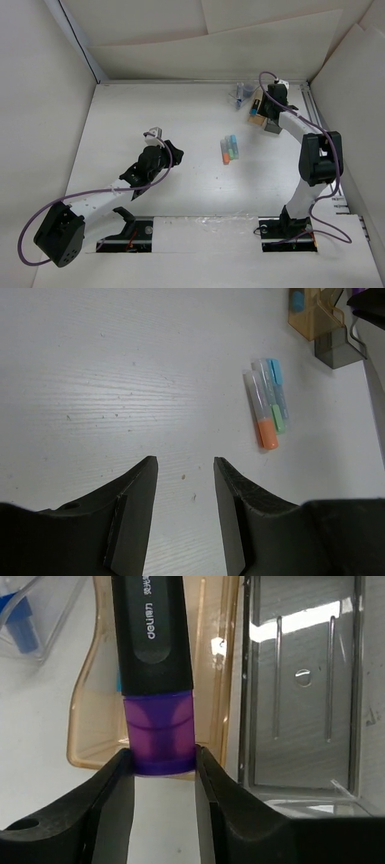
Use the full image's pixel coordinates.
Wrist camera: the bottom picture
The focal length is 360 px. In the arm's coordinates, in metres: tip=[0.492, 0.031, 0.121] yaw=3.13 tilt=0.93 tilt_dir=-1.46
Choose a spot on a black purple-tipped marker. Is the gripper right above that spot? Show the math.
Black purple-tipped marker: at (150, 589)
Spot straight below the gripper: (165, 754)
Gap right in the picture ≈ -0.002 m
Gap up in the picture ≈ 0.063 m
Picture right, in the arm's axes = (cos(yaw), sin(yaw)) = (cos(3.13), sin(3.13)) = (-1.000, 0.012)
Picture up, in the arm's axes = (-sin(yaw), cos(yaw)) = (-0.012, -1.000)
Move = gap right · picture right + gap up · picture up = -0.002 · (-1.000, 0.012) + 0.063 · (-0.012, -1.000) = (0.001, -0.063) m
Goal = tip + move = (0.492, 0.031) + (0.001, -0.063) = (0.493, -0.032) m
Length of the move = √(0.001² + (-0.063)²) = 0.063 m
Lined up (within 0.02 m)? 0.063 ≥ 0.02, so no
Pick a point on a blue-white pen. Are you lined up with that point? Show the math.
Blue-white pen: at (0, 584)
Spot straight below the gripper: (165, 754)
Gap right in the picture ≈ -0.110 m
Gap up in the picture ≈ 0.099 m
Picture right, in the arm's axes = (cos(yaw), sin(yaw)) = (cos(3.13), sin(3.13)) = (-1.000, 0.012)
Picture up, in the arm's axes = (-sin(yaw), cos(yaw)) = (-0.012, -1.000)
Move = gap right · picture right + gap up · picture up = -0.110 · (-1.000, 0.012) + 0.099 · (-0.012, -1.000) = (0.109, -0.100) m
Goal = tip + move = (0.492, 0.031) + (0.109, -0.100) = (0.601, -0.069) m
Length of the move = √(0.109² + (-0.100)²) = 0.148 m
Lined up (within 0.02 m)? 0.148 ≥ 0.02, so no
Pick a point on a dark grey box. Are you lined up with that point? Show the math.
Dark grey box: at (316, 670)
Spot straight below the gripper: (165, 754)
Gap right in the picture ≈ 0.078 m
Gap up in the picture ≈ 0.045 m
Picture right, in the arm's axes = (cos(yaw), sin(yaw)) = (cos(3.13), sin(3.13)) = (-1.000, 0.012)
Picture up, in the arm's axes = (-sin(yaw), cos(yaw)) = (-0.012, -1.000)
Move = gap right · picture right + gap up · picture up = 0.078 · (-1.000, 0.012) + 0.045 · (-0.012, -1.000) = (-0.079, -0.044) m
Goal = tip + move = (0.492, 0.031) + (-0.079, -0.044) = (0.413, -0.013) m
Length of the move = √((-0.079)² + (-0.044)²) = 0.090 m
Lined up (within 0.02 m)? 0.090 ≥ 0.02, so no
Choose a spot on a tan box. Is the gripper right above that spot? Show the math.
Tan box: at (87, 720)
Spot straight below the gripper: (165, 754)
Gap right in the picture ≈ -0.052 m
Gap up in the picture ≈ 0.015 m
Picture right, in the arm's axes = (cos(yaw), sin(yaw)) = (cos(3.13), sin(3.13)) = (-1.000, 0.012)
Picture up, in the arm's axes = (-sin(yaw), cos(yaw)) = (-0.012, -1.000)
Move = gap right · picture right + gap up · picture up = -0.052 · (-1.000, 0.012) + 0.015 · (-0.012, -1.000) = (0.052, -0.016) m
Goal = tip + move = (0.492, 0.031) + (0.052, -0.016) = (0.544, 0.015) m
Length of the move = √(0.052² + (-0.016)²) = 0.054 m
Lined up (within 0.02 m)? 0.054 ≥ 0.02, so no
